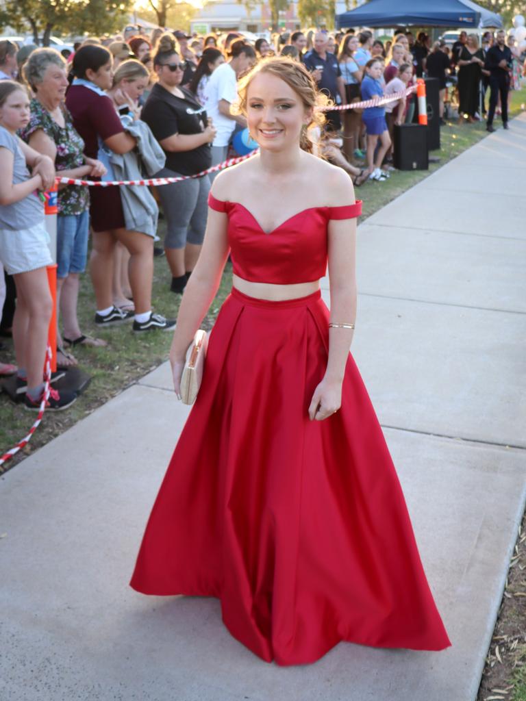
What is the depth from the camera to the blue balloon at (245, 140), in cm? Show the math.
Edges: (237, 130), (247, 154)
Physical size across the line of sight ≈ 24.7 cm
Size in the image = √((247 − 237)² + (154 − 130)²) = 26 px
Focal length ≈ 850 px
Depth = focal length × physical size / size in the image = 850 × 24.7 / 26 = 807.5 cm
